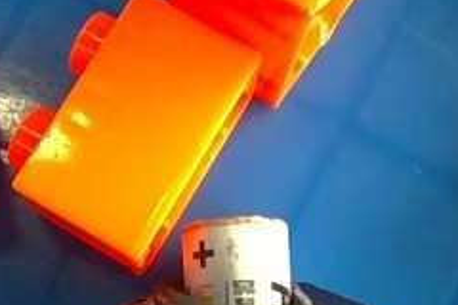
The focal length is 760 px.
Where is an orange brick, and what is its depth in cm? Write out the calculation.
Position in the image: (124, 149)
Edge pixels: (74, 231), (208, 28)
Apparent size = √((208 − 74)² + (231 − 28)²) = 243 px
Actual size ≈ 3.3 cm
Depth = focal length × actual size / apparent size = 760 × 3.3 / 243 = 10.3 cm
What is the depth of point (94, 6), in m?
0.12
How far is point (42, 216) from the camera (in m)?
0.12
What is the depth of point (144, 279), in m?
0.12
